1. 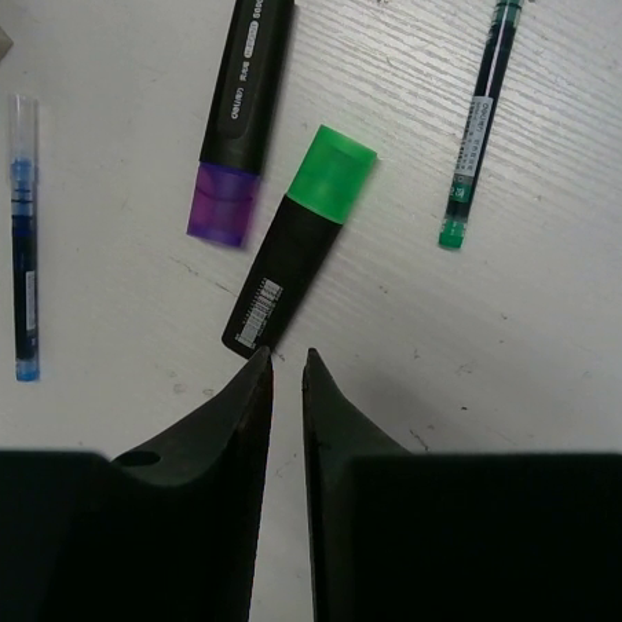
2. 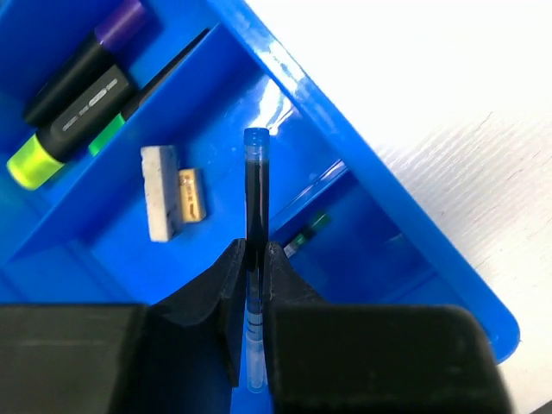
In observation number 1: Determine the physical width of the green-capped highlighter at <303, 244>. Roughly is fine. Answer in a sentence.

The green-capped highlighter at <303, 244> has a width of 3 cm.

